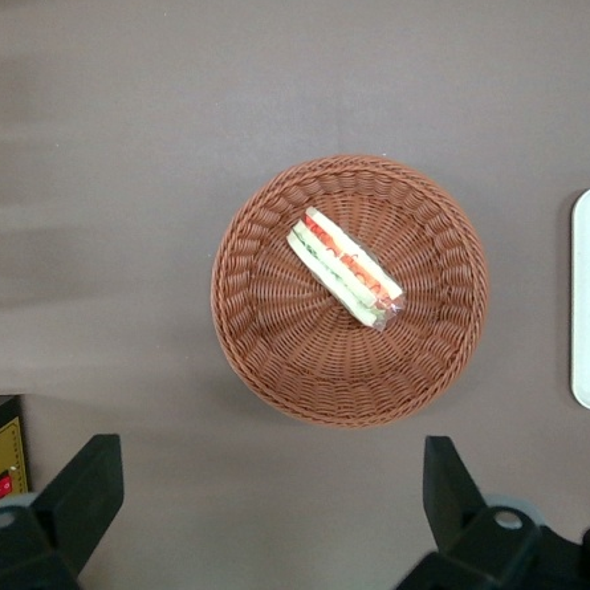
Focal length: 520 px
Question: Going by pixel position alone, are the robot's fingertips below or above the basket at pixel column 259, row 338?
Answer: The robot's fingertips appear below the basket at pixel column 259, row 338 in the photo.

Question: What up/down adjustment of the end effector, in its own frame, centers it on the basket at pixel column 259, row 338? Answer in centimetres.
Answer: The up/down offset of the basket at pixel column 259, row 338 from the tool axis, in the end effector's frame, is 8.6 centimetres down.

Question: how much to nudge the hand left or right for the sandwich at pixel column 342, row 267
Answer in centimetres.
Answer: Laterally, the sandwich at pixel column 342, row 267 lies away from the gripper tips by 4.1 centimetres to the right.

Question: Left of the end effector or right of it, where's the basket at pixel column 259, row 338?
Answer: Relative to my fingers, the basket at pixel column 259, row 338 is on my left.

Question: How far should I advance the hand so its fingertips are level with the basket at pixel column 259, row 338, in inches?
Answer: The gripper's remaining advance to be level with the basket at pixel column 259, row 338 is 16.3 inches.

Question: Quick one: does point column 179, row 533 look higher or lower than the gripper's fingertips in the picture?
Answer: In the picture, point column 179, row 533 appears lower than the gripper's fingertips.

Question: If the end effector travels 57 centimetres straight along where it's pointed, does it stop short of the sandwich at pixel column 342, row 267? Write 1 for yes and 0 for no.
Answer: 0

